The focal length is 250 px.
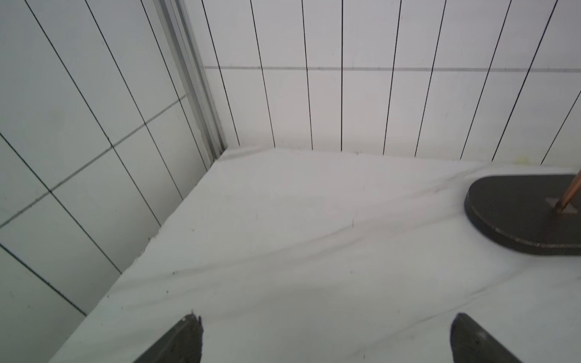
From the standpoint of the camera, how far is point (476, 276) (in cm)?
23.9

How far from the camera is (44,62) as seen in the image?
28.3 centimetres

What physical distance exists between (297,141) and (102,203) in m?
0.305

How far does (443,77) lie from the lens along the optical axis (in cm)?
36.2

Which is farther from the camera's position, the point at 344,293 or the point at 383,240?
the point at 383,240

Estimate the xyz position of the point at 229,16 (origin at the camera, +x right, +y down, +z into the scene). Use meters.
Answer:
(-0.093, -0.243, 0.407)

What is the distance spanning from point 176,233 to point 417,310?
0.282 meters

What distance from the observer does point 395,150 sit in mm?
441

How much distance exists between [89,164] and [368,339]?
0.360 metres

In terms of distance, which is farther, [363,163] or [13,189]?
[363,163]

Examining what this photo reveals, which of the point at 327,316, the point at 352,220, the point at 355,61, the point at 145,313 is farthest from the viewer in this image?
the point at 355,61

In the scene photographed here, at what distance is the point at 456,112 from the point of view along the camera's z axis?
0.382 m

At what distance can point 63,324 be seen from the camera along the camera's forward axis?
29.8cm

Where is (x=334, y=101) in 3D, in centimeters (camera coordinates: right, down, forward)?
(7.7, -12.8, 43.1)

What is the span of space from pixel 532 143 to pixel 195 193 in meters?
0.531

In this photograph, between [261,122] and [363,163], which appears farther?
[261,122]

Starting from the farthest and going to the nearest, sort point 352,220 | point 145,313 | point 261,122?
point 261,122 > point 352,220 > point 145,313

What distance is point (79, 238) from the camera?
0.320 metres

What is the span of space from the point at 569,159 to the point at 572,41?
0.177 metres

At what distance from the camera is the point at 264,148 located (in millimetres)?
483

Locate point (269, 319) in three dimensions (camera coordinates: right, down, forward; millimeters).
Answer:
(-18, 119, 237)

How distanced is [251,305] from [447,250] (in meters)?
0.214

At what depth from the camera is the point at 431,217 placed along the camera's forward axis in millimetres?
299
